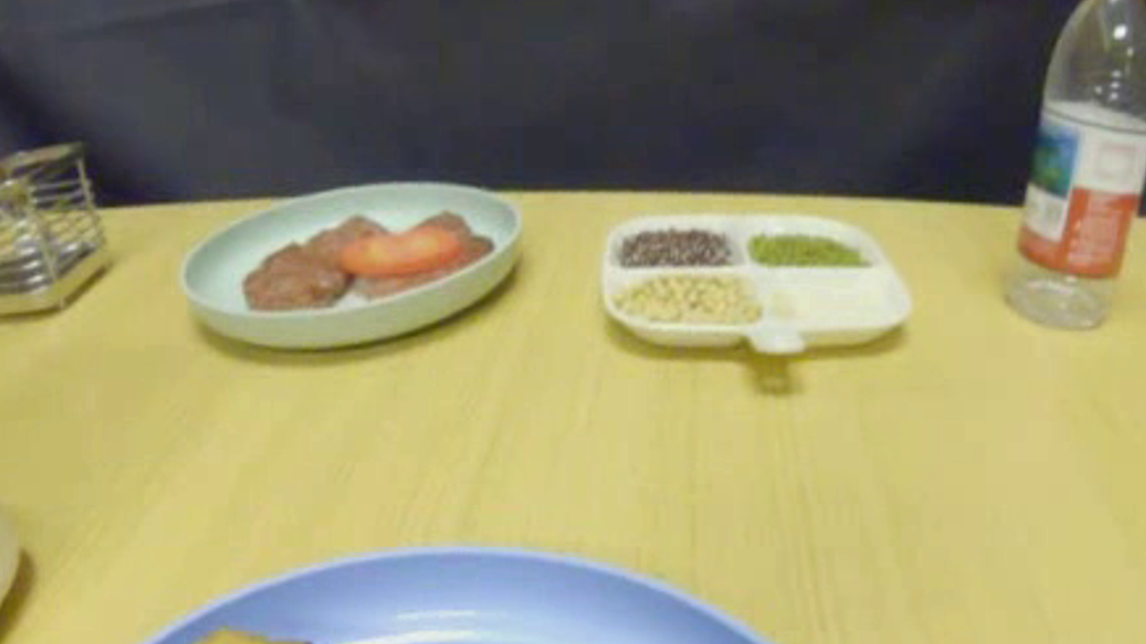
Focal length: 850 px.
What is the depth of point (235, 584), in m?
0.252
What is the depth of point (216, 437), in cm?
33.0
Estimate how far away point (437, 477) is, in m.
0.314
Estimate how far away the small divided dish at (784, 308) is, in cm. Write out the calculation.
True span ≈ 16.3 cm
Edge pixels: (603, 283), (905, 283)
Span in pixels = 905 - 603 = 302 px
Depth = focal length × true span / span in pixels = 850 × 16.3 / 302 = 45.9 cm
